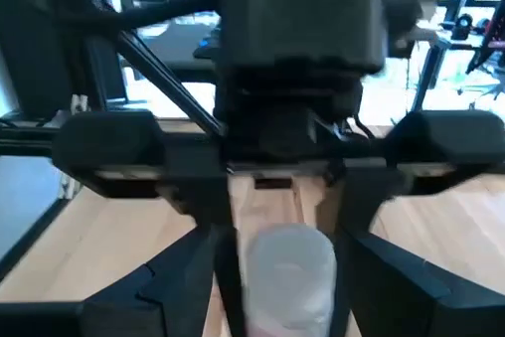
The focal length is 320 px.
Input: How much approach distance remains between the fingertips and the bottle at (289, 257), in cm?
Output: 1.4 cm
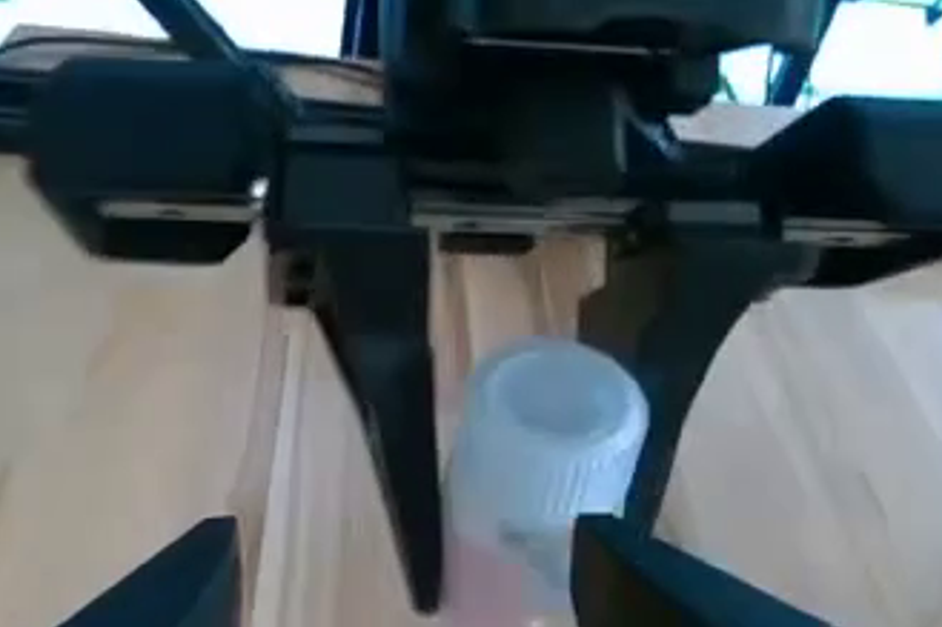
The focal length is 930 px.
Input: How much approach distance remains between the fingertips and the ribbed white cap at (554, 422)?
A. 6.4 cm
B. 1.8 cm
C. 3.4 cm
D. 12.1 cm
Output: A. 6.4 cm
